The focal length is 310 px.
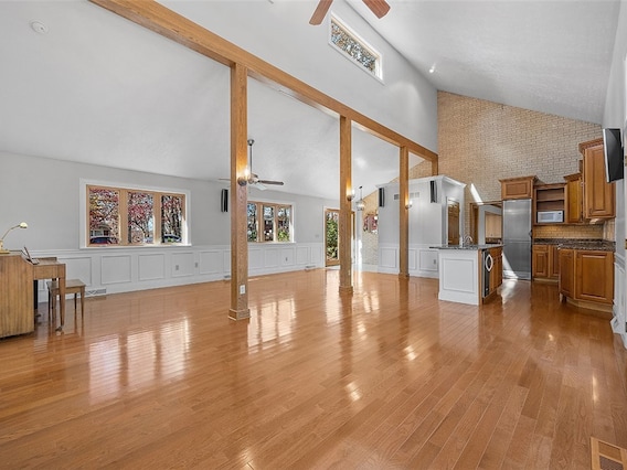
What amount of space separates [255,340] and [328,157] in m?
6.03

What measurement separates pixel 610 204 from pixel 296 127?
18.0ft

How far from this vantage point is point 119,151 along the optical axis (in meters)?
5.85

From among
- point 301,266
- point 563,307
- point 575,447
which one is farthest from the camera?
point 301,266

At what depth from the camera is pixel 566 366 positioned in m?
2.69

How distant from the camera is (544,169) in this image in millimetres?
7969

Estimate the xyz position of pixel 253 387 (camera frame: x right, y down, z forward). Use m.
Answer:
(-0.46, 1.17, 2.38)

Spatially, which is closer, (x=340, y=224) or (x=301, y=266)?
(x=340, y=224)

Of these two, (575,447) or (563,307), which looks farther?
(563,307)

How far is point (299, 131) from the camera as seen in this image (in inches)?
275

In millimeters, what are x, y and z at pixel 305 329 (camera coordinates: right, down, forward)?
(-102, 1178, 3881)

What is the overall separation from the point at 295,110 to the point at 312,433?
587cm

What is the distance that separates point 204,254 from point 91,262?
93.5 inches

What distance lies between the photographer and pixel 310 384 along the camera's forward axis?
2.42m

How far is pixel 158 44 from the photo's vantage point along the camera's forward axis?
165 inches

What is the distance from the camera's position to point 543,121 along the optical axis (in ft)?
26.2

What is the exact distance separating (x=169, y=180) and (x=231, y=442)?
6598 millimetres

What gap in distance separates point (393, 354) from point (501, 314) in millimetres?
2447

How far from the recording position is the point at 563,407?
2044mm

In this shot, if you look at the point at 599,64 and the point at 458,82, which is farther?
the point at 458,82

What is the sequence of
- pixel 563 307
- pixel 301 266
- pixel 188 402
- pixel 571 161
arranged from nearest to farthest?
pixel 188 402, pixel 563 307, pixel 571 161, pixel 301 266

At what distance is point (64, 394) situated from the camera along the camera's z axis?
2.32 metres

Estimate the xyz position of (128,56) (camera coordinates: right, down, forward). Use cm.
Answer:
(-247, -238, 418)
